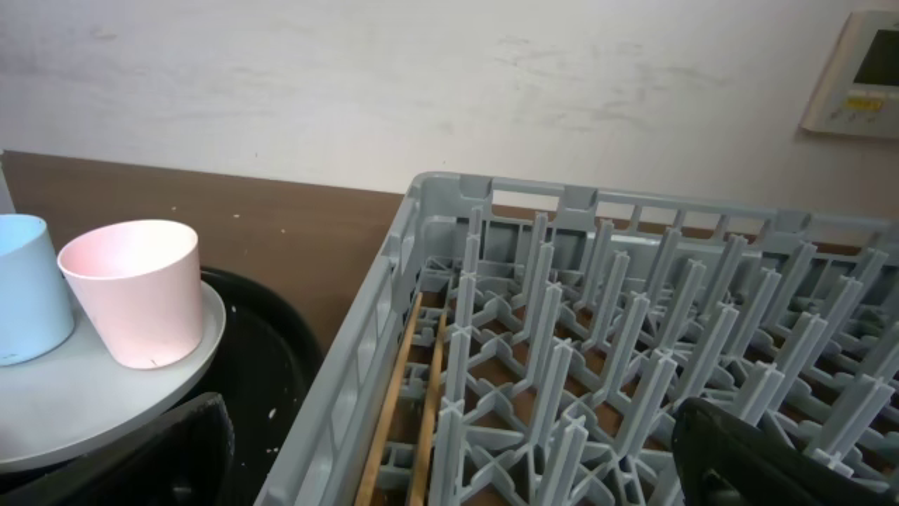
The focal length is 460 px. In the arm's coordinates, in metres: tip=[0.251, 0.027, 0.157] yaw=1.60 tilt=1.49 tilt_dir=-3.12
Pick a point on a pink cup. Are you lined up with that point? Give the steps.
Pink cup: at (114, 287)
Going straight down, the gripper lands: below the image
Offset right in the image: about -0.190 m
Offset up in the image: about 0.154 m
Image right, in the arm's axes = (cos(yaw), sin(yaw)) = (cos(1.60), sin(1.60)) = (-0.029, 1.000)
Image up, in the arm's axes = (-sin(yaw), cos(yaw)) = (-1.000, -0.029)
Move = offset right * image right + offset up * image up = -0.190 * (-0.029, 1.000) + 0.154 * (-1.000, -0.029) = (-0.148, -0.194) m
New position = tip + move = (0.251, 0.027) + (-0.148, -0.194) = (0.103, -0.167) m
Distance to move = sqrt((-0.148)^2 + (-0.194)^2) = 0.244 m
Lined up (within 0.02 m)? 0.244 >= 0.02, so no
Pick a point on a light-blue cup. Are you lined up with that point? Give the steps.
Light-blue cup: at (35, 308)
Going straight down, the gripper lands: below the image
Offset right in the image: about -0.271 m
Offset up in the image: about 0.181 m
Image right, in the arm's axes = (cos(yaw), sin(yaw)) = (cos(1.60), sin(1.60)) = (-0.029, 1.000)
Image up, in the arm's axes = (-sin(yaw), cos(yaw)) = (-1.000, -0.029)
Move = offset right * image right + offset up * image up = -0.271 * (-0.029, 1.000) + 0.181 * (-1.000, -0.029) = (-0.173, -0.276) m
New position = tip + move = (0.251, 0.027) + (-0.173, -0.276) = (0.078, -0.249) m
Distance to move = sqrt((-0.173)^2 + (-0.276)^2) = 0.326 m
Lined up (within 0.02 m)? 0.326 >= 0.02, so no
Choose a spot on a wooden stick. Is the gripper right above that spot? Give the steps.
Wooden stick: at (372, 464)
Going straight down, the gripper lands: below the image
Offset right in the image: about -0.030 m
Offset up in the image: about 0.094 m
Image right, in the arm's axes = (cos(yaw), sin(yaw)) = (cos(1.60), sin(1.60)) = (-0.029, 1.000)
Image up, in the arm's axes = (-sin(yaw), cos(yaw)) = (-1.000, -0.029)
Move = offset right * image right + offset up * image up = -0.030 * (-0.029, 1.000) + 0.094 * (-1.000, -0.029) = (-0.093, -0.033) m
New position = tip + move = (0.251, 0.027) + (-0.093, -0.033) = (0.158, -0.006) m
Distance to move = sqrt((-0.093)^2 + (-0.033)^2) = 0.099 m
Lined up (within 0.02 m)? 0.099 >= 0.02, so no
